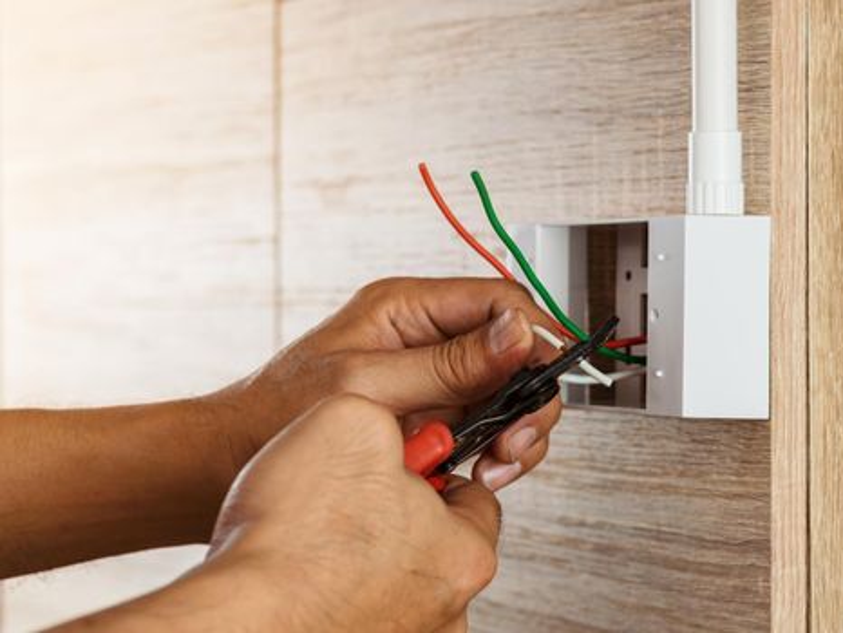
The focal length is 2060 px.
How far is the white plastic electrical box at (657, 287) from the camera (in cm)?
75.9
